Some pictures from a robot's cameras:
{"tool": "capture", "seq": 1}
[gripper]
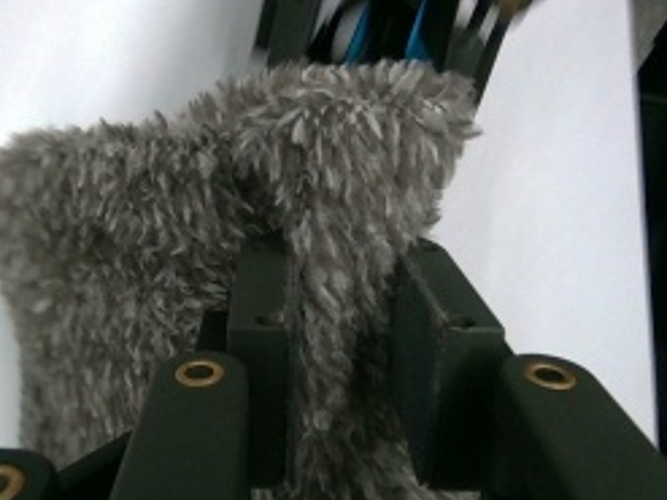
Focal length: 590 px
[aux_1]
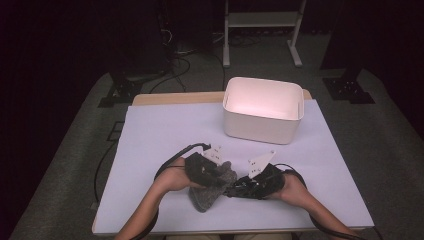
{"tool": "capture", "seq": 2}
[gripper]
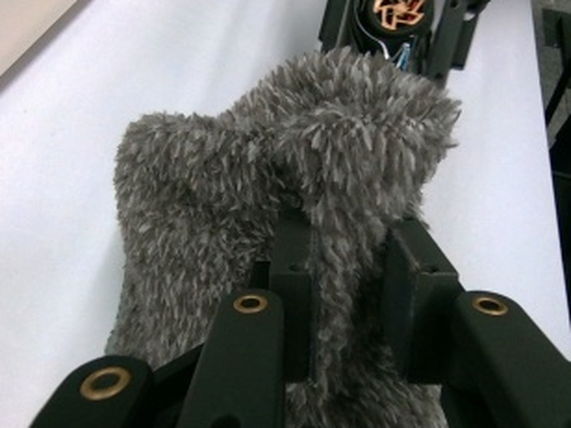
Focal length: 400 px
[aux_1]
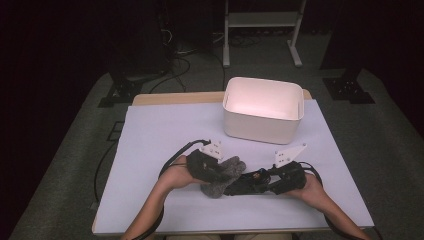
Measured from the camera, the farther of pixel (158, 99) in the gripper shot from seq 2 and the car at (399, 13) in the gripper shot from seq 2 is pixel (158, 99) in the gripper shot from seq 2.
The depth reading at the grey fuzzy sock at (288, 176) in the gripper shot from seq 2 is 10 cm.
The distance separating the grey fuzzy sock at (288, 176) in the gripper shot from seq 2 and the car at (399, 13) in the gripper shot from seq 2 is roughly 9 cm.
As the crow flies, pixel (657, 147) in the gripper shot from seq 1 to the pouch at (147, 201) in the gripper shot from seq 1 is 33 cm.
